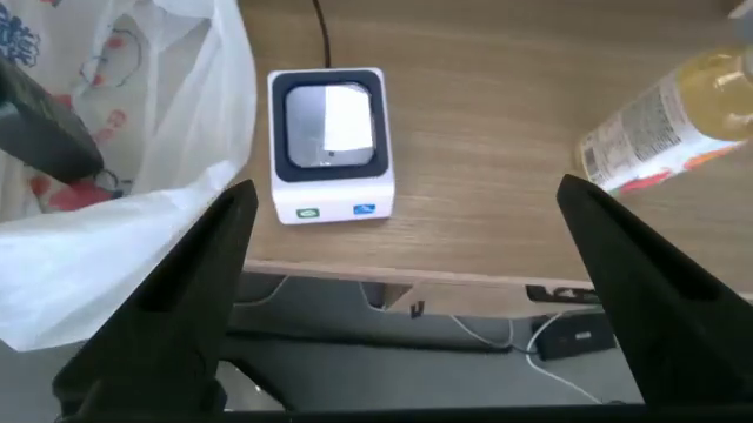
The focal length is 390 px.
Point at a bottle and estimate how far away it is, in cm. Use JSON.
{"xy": [686, 122], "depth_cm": 26.2}
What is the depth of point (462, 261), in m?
0.333
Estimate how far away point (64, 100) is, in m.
0.344
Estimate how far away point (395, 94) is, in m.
0.384
